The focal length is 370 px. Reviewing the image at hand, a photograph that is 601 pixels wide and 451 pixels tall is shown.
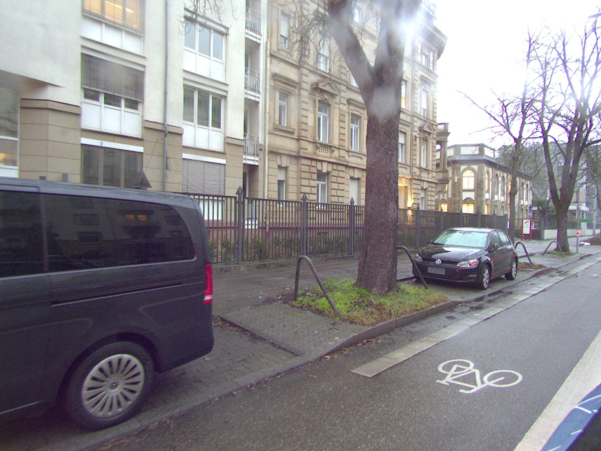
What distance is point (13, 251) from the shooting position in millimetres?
2398

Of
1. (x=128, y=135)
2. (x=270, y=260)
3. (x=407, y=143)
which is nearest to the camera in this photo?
(x=270, y=260)

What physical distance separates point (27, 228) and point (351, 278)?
262 inches

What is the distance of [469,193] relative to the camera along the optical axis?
40.7 m

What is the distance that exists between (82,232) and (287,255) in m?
10.9

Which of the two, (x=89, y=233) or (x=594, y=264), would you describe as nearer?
(x=89, y=233)

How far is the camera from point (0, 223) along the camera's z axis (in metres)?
2.36

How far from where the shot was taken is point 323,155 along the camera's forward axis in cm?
2091

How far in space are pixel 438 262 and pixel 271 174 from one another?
11.0m

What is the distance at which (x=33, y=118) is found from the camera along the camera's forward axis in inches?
454

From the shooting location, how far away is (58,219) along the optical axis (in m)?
2.59

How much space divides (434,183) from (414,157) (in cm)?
366

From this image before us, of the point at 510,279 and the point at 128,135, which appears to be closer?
the point at 510,279

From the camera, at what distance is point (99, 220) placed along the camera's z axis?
9.19 feet

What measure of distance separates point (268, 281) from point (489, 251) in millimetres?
5590

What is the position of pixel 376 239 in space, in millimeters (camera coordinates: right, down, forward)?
(1376, 236, 6876)

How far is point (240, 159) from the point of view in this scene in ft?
56.2

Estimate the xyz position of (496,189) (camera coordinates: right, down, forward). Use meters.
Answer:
(21.96, -3.88, 42.83)

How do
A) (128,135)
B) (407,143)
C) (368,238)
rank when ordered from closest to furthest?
1. (368,238)
2. (128,135)
3. (407,143)

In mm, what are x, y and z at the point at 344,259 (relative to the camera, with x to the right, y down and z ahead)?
(1506, 1139, 13034)

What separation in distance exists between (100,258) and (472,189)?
4287 cm

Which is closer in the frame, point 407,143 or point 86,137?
point 86,137

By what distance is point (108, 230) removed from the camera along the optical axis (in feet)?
9.32
